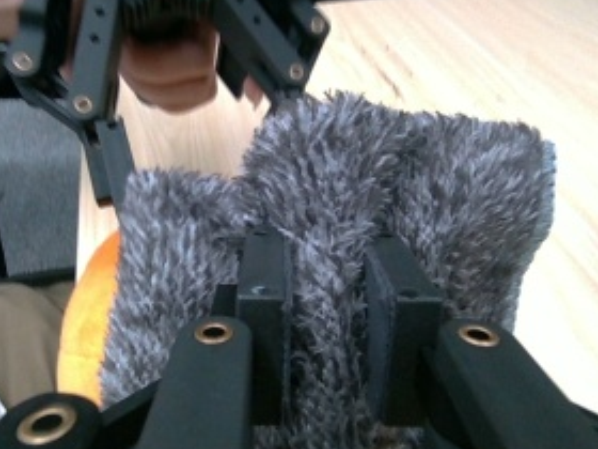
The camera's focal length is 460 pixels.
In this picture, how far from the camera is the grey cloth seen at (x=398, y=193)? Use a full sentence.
Seen from the camera, the grey cloth seen at (x=398, y=193) lies at a depth of 9 centimeters.
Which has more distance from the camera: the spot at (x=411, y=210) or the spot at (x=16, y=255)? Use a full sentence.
Between the spot at (x=16, y=255) and the spot at (x=411, y=210), the more distant from the lens is the spot at (x=16, y=255).
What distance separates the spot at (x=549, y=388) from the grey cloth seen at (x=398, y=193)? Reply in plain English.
Straight-line distance, the spot at (x=549, y=388) to the grey cloth seen at (x=398, y=193): 5 centimeters.
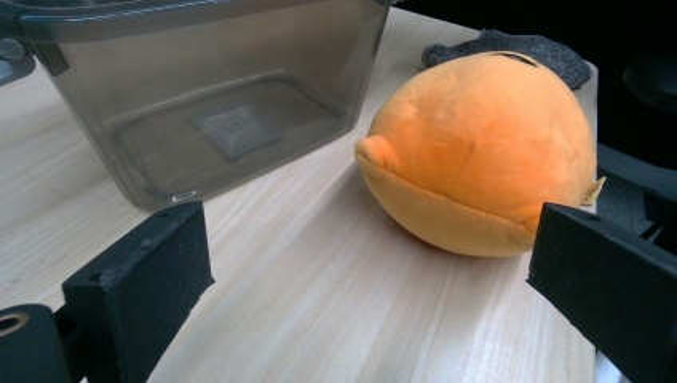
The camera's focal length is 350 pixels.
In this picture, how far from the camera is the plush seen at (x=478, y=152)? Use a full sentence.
Seen from the camera, the plush seen at (x=478, y=152) lies at a depth of 16 centimeters.
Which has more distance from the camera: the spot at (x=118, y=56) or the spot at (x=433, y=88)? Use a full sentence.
Between the spot at (x=433, y=88) and the spot at (x=118, y=56), the more distant from the lens is the spot at (x=433, y=88).
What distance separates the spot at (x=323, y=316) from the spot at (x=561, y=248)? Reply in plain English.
Straight-line distance, the spot at (x=323, y=316) to the spot at (x=561, y=248): 13 centimeters.
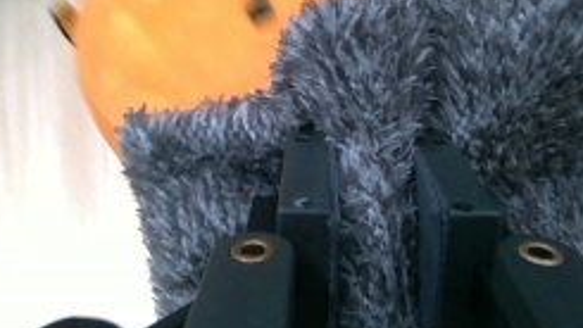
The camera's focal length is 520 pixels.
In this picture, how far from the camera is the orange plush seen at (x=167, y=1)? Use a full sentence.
Seen from the camera, the orange plush seen at (x=167, y=1) lies at a depth of 13 centimeters.
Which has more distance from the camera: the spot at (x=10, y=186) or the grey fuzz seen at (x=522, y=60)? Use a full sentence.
Between the grey fuzz seen at (x=522, y=60) and the spot at (x=10, y=186), the more distant from the lens is the spot at (x=10, y=186).
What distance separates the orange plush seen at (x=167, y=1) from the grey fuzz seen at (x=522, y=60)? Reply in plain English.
Straight-line distance, the orange plush seen at (x=167, y=1) to the grey fuzz seen at (x=522, y=60): 9 centimeters.
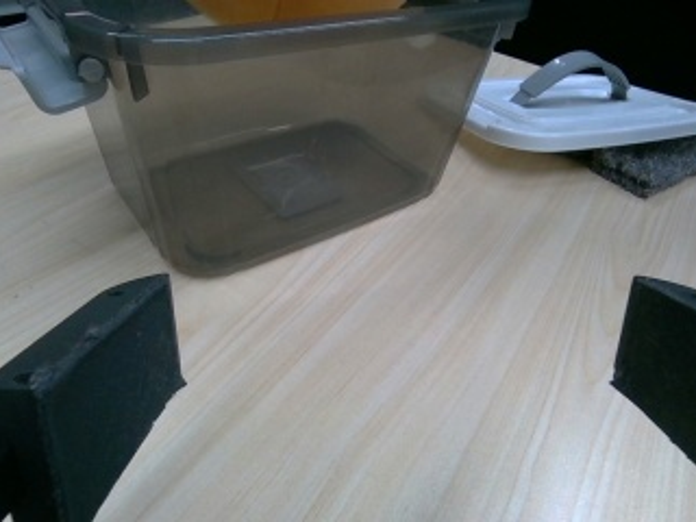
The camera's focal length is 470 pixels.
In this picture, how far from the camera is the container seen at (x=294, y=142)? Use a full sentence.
Seen from the camera, the container seen at (x=294, y=142) lies at a depth of 22 centimeters.
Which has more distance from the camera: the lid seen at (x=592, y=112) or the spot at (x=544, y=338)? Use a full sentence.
Between the spot at (x=544, y=338) and the lid seen at (x=592, y=112), the more distant from the lens is the lid seen at (x=592, y=112).
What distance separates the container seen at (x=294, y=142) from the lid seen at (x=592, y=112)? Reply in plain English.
Straight-line distance, the container seen at (x=294, y=142) to the lid seen at (x=592, y=112): 28 centimeters.
